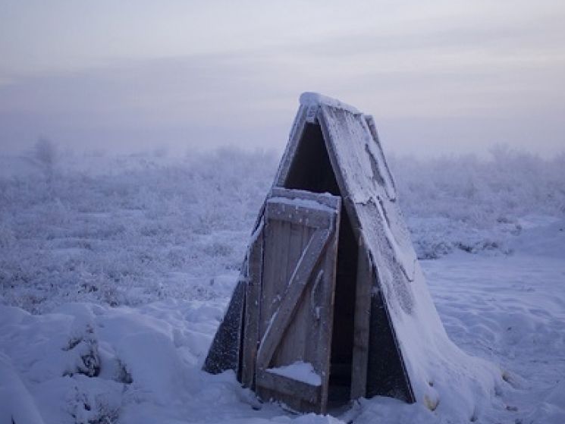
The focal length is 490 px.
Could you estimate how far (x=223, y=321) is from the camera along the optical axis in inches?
221

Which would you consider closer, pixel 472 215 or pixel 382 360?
pixel 382 360

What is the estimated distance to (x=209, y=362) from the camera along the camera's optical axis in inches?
222

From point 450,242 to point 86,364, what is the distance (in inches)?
432

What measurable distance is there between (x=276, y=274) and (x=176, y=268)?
6.37m

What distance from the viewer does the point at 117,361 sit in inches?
211

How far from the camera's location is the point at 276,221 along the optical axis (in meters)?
5.15

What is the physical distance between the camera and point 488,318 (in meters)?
7.76

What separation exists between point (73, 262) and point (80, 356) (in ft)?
19.8

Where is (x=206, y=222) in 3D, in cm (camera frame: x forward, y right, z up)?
(1643, -244, -35)

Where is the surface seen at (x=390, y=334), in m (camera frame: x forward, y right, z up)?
(4.89, 1.09, -1.23)

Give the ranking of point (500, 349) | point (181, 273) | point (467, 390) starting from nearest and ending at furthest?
point (467, 390) → point (500, 349) → point (181, 273)

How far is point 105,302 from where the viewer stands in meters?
8.59

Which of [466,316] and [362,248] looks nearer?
[362,248]

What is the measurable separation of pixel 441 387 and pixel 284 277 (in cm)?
195

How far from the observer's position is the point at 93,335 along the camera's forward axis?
5.53 m

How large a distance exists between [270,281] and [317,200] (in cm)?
100

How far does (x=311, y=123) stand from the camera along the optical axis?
5072mm

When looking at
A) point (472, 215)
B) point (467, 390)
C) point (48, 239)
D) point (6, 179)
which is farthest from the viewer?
point (6, 179)

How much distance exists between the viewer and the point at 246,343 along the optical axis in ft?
17.4

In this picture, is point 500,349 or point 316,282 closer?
point 316,282

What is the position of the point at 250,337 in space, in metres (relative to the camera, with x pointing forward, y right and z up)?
(5.24, -0.33, -1.32)

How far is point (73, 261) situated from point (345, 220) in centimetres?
748
